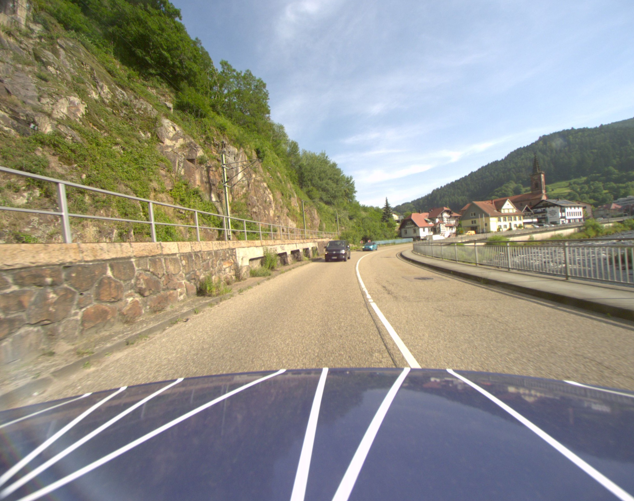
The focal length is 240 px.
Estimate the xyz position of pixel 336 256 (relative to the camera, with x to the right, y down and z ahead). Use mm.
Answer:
(1874, 521, 21995)

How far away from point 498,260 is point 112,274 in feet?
41.5

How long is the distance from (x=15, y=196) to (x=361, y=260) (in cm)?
2167

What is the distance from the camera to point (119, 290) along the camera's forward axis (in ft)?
16.0

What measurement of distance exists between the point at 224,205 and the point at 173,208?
512 centimetres

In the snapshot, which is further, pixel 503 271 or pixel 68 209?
pixel 68 209

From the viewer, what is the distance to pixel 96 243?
11.3 meters

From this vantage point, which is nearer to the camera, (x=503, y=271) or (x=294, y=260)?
(x=503, y=271)

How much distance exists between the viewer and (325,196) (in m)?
77.8

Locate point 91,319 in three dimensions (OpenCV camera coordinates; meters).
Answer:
(-3.76, 1.16, 4.21)

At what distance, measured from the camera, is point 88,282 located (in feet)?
14.0

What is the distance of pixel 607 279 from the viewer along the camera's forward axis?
18.8ft

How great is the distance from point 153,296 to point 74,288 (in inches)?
67.3

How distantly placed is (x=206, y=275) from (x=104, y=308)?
3637 millimetres

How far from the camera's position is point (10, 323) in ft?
10.4

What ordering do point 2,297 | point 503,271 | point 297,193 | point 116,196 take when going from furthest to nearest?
point 297,193 → point 116,196 → point 503,271 → point 2,297

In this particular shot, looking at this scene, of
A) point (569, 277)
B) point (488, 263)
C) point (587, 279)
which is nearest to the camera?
point (587, 279)

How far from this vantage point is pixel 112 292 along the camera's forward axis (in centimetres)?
472

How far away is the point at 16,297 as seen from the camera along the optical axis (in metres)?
3.29

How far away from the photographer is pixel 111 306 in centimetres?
457

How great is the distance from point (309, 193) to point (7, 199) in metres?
60.4

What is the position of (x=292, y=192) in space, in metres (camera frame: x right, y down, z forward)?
(-4.62, -10.91, 45.91)
